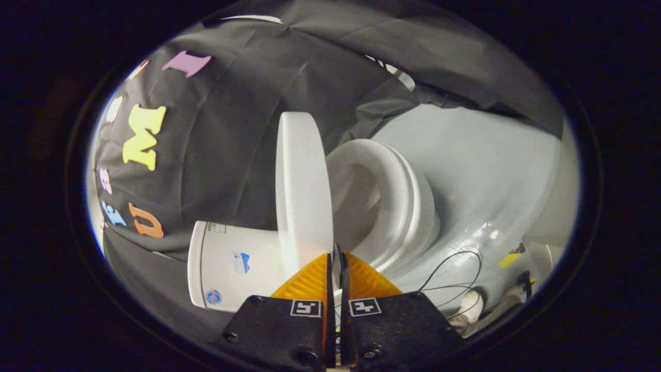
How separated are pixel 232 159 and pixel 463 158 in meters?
1.12

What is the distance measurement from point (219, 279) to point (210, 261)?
6.9 centimetres

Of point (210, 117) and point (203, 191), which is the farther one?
point (203, 191)

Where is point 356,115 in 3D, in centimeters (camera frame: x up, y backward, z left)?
(51.9, -93.9, -12.9)

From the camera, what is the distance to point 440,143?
1.996 ft

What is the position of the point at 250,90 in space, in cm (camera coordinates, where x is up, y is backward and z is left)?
(56.4, -61.0, 42.9)

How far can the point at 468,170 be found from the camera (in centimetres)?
48.4

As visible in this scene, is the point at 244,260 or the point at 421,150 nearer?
the point at 244,260

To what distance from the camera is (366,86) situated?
2.513 feet

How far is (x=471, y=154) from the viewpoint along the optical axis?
1.583 ft

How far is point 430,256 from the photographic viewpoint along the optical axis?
0.49m

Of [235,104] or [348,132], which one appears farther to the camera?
[348,132]

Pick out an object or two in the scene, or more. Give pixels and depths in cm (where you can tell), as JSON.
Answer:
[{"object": "pale floor", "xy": [491, 165]}, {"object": "white toilet lid", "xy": [302, 186]}, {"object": "white cistern", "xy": [233, 266], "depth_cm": 36.5}, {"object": "toilet seat", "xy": [392, 202]}]

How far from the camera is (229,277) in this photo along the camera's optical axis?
32.3 centimetres

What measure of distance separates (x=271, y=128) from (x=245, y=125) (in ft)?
0.50

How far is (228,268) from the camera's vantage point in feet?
1.14

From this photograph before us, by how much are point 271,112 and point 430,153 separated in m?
0.83

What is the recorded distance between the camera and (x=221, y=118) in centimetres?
62.0
